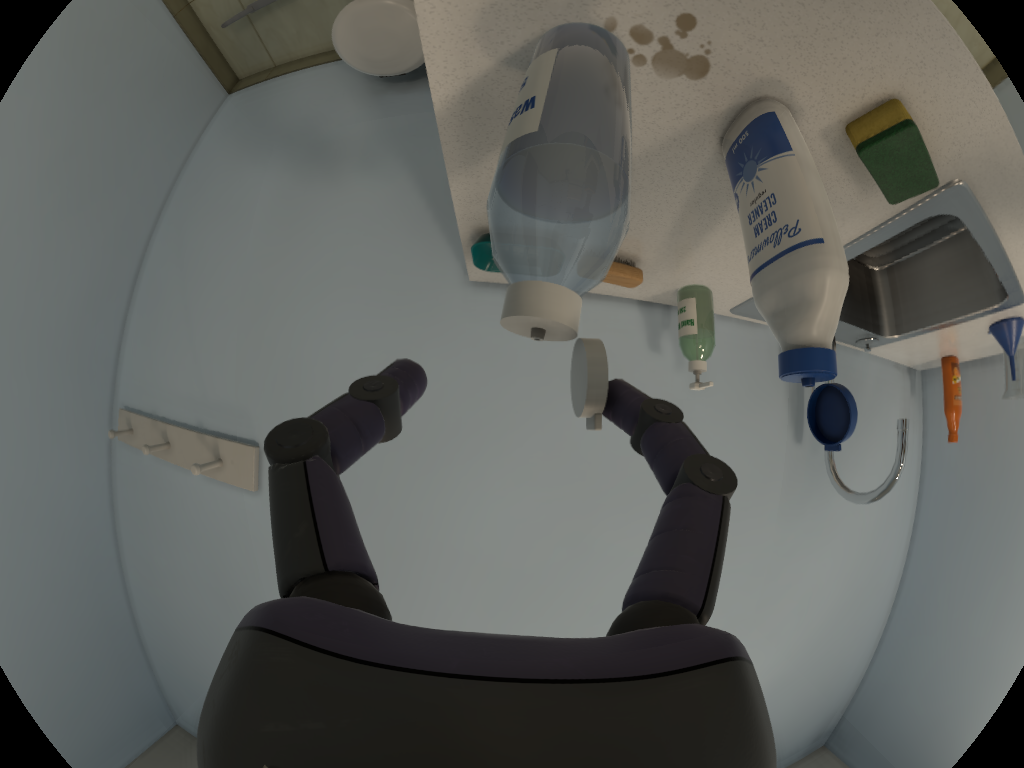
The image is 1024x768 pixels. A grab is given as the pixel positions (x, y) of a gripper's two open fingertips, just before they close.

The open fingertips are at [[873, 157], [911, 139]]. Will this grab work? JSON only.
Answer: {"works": false, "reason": "too_narrow"}

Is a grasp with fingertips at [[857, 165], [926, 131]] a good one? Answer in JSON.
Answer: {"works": true}

